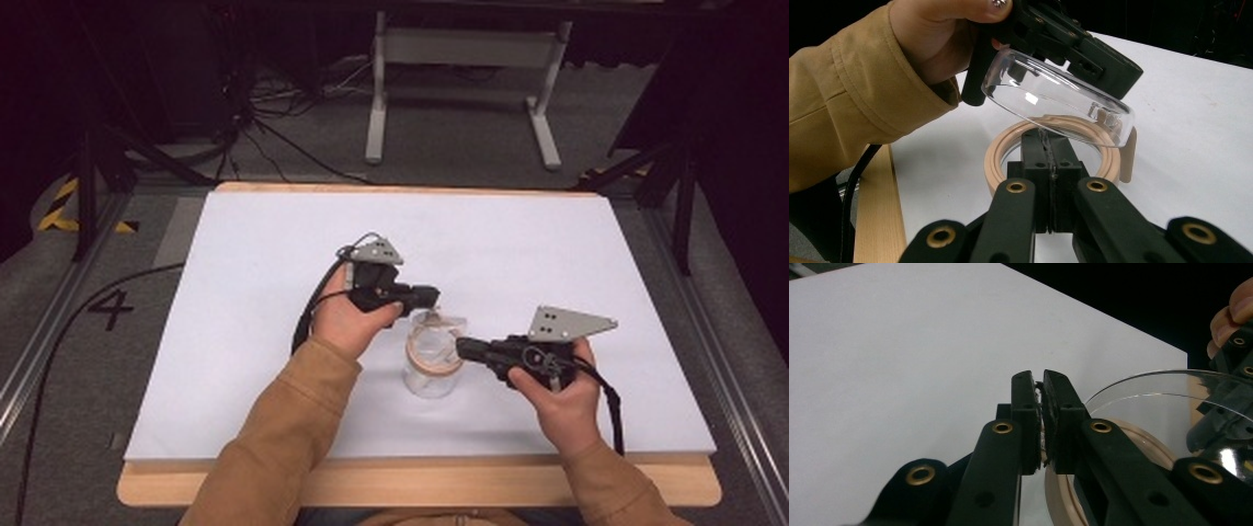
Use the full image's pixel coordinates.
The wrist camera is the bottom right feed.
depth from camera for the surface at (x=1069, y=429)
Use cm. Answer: Approx. 8.2 cm.
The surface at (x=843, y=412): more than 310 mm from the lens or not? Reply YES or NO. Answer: NO.
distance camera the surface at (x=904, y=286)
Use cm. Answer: Approx. 35.1 cm.
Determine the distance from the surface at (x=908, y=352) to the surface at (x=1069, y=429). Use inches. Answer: Approx. 9.2 in.
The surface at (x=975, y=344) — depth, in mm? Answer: Approx. 304 mm.
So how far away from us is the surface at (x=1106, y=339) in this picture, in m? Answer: Approx. 0.401 m.
